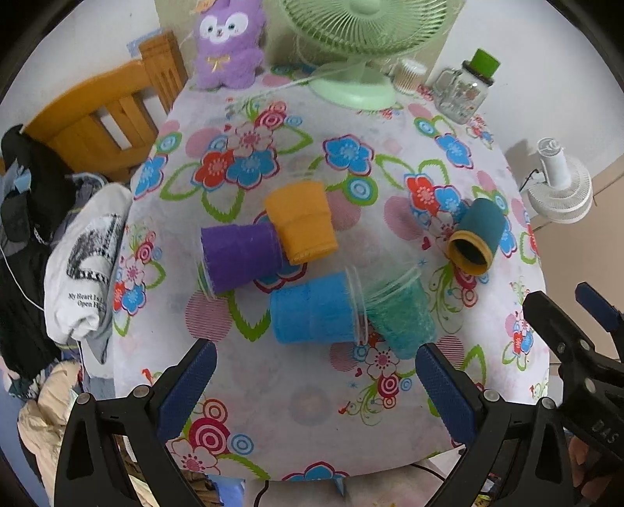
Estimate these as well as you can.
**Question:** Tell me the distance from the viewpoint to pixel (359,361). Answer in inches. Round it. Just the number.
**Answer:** 10

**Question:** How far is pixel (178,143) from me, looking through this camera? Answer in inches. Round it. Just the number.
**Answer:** 12

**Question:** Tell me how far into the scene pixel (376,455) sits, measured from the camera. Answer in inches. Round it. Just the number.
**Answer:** 9

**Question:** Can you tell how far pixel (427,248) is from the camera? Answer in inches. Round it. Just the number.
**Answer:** 11

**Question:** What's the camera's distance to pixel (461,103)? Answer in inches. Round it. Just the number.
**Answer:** 13

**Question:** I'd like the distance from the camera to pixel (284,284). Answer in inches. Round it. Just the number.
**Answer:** 10

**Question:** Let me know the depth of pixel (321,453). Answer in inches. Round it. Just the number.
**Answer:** 8

